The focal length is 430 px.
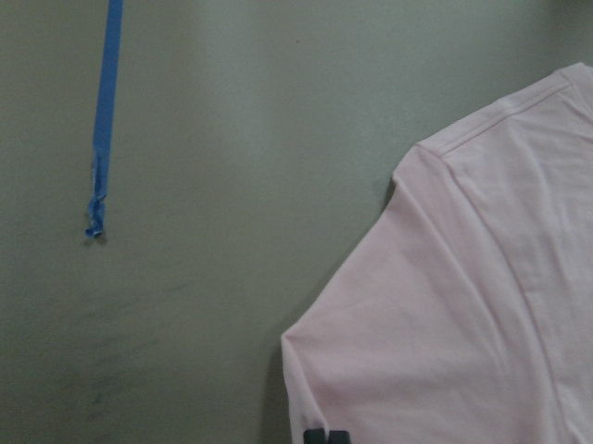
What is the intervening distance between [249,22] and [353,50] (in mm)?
74

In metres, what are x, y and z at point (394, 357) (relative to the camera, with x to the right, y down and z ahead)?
(0.046, 0.063, 0.204)

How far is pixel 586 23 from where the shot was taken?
33.3cm

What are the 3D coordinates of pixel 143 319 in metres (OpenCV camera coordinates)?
(-0.072, 0.045, 0.202)

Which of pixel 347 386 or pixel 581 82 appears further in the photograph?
pixel 581 82

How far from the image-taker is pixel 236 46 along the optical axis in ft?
0.94

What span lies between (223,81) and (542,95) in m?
0.21

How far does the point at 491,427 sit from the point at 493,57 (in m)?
0.24

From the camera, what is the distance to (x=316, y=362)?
20.0 centimetres

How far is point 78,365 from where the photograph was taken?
0.626 feet

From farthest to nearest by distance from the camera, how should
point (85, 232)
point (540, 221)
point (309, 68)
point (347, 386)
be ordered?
point (309, 68), point (540, 221), point (85, 232), point (347, 386)

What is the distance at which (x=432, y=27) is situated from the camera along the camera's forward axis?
314 millimetres

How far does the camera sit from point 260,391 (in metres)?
0.19

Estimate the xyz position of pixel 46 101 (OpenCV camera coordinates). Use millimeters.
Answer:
(-147, -73, 253)

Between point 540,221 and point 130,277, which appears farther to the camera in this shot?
point 540,221

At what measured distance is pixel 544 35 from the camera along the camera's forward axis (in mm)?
322

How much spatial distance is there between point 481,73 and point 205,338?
0.25 metres

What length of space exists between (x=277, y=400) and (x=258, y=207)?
9.8 centimetres

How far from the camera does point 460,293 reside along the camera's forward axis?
0.725ft

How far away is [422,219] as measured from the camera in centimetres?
23.6

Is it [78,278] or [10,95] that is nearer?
[78,278]

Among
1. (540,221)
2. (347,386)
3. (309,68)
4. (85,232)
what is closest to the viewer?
(347,386)

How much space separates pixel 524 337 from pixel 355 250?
0.308ft
